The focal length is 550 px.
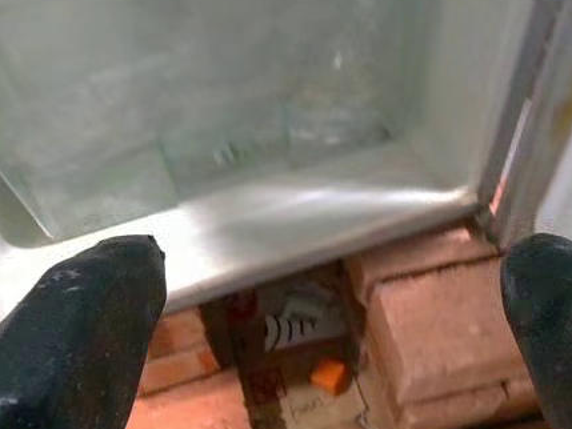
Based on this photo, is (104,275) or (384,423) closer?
(104,275)

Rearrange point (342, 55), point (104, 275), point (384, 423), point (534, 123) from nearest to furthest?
point (104, 275) < point (534, 123) < point (342, 55) < point (384, 423)

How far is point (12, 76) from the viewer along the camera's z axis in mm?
359

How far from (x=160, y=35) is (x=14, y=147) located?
0.13 metres

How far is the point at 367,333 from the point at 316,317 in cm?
14.2

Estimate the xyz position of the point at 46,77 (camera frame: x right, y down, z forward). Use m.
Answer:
(-0.160, -0.091, 0.368)

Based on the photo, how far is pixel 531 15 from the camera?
0.34 metres

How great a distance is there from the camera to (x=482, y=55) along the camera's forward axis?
0.40 meters

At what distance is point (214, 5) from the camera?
371 millimetres

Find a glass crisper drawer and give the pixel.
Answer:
(176, 88)

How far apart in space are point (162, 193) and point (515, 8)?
0.31 meters

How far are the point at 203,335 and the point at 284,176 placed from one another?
0.17 m

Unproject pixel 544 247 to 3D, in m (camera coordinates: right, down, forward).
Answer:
(0.044, 0.006, 0.090)

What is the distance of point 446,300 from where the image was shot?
47.1 centimetres

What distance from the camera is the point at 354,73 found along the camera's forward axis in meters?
0.46

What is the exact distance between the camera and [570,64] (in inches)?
12.56

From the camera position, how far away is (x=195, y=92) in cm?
41.9

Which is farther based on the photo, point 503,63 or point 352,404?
point 352,404
